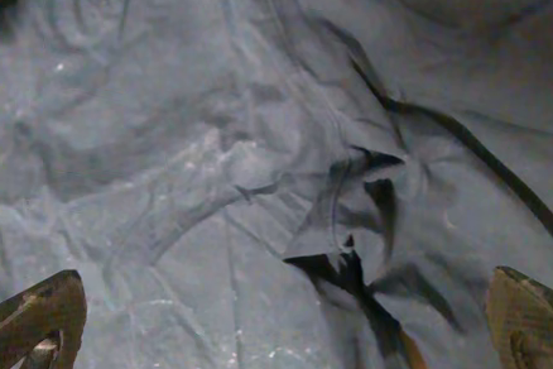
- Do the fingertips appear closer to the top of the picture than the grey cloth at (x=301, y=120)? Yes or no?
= No.
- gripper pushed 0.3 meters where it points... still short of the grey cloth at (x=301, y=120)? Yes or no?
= No.
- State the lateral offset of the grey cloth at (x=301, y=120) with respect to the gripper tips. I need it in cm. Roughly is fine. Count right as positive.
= 1
